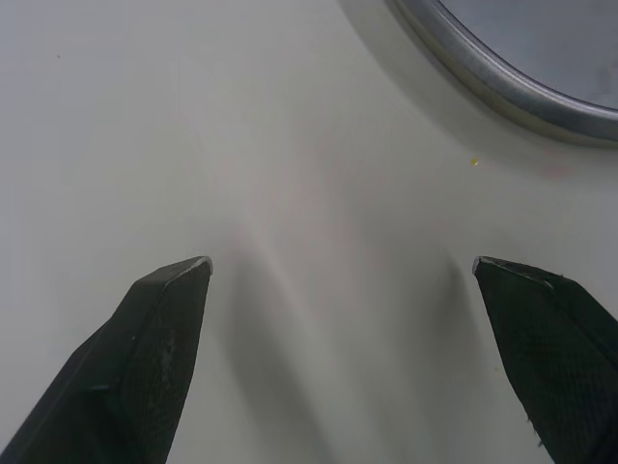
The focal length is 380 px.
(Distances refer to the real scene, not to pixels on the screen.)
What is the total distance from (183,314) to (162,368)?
0.046 ft

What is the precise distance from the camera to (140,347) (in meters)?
0.06

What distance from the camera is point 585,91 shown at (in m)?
0.11

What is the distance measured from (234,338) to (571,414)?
0.08 metres

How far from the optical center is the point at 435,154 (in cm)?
11.5

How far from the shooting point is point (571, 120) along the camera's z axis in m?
0.10

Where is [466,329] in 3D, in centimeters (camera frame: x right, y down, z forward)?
(4.3, 2.6, 10.5)

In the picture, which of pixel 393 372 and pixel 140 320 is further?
pixel 393 372

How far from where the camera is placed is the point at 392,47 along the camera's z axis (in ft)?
0.40

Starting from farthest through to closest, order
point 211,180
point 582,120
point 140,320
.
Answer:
point 211,180 > point 582,120 > point 140,320

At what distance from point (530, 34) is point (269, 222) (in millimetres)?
96

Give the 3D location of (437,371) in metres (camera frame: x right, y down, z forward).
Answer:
(0.035, 0.038, 0.104)

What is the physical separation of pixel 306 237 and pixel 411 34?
0.07 meters

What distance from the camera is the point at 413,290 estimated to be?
0.11 meters

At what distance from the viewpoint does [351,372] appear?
0.354 ft

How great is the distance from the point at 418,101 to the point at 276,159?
0.157 ft

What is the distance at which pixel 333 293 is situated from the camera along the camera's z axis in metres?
0.11

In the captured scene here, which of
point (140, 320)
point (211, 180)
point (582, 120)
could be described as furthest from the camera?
point (211, 180)

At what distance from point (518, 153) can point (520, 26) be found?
0.04 meters

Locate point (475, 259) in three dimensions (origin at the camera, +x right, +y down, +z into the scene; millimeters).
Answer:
(44, 7, 103)

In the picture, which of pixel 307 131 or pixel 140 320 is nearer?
pixel 140 320

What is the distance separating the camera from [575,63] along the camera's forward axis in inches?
4.23
